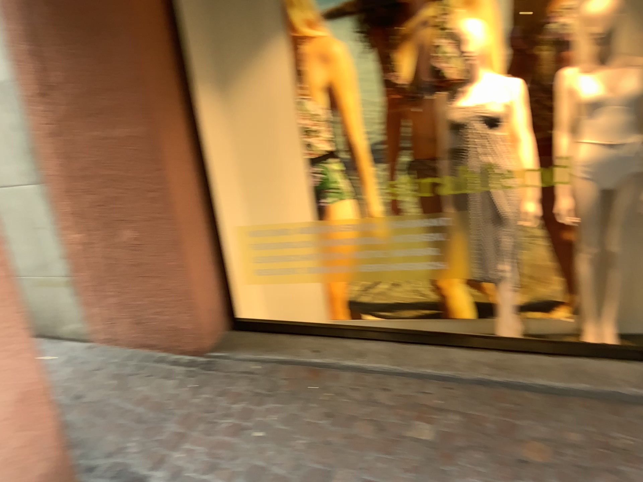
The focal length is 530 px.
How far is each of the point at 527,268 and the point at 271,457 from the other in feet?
6.18

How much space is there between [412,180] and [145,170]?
148cm

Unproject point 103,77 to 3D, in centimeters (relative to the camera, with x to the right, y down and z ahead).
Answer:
(-93, -72, 233)

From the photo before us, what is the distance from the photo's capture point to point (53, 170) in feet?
8.27

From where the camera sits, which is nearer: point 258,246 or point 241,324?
point 258,246

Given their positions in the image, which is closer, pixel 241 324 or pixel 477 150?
pixel 477 150

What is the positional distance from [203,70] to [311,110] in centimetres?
70

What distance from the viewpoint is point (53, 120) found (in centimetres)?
244

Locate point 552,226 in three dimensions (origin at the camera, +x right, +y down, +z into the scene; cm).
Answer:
(124, -8, 279)

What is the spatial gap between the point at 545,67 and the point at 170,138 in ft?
6.30

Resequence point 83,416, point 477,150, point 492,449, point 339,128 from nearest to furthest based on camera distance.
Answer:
point 492,449 < point 83,416 < point 477,150 < point 339,128

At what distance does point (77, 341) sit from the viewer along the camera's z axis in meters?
2.89

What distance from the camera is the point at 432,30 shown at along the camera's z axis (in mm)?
2832

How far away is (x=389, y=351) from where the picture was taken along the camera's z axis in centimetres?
258

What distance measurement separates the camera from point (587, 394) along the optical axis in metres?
2.23

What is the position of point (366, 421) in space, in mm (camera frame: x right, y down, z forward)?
(206, 733, 2160)

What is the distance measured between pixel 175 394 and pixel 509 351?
5.07 feet

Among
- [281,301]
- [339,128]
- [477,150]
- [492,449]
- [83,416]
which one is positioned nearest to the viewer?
[492,449]

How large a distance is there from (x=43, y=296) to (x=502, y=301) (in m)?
2.61

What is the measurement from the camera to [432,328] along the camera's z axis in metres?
2.96

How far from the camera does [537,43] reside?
2.71 m

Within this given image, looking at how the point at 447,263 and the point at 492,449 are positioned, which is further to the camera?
the point at 447,263

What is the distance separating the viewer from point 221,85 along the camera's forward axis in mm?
3260
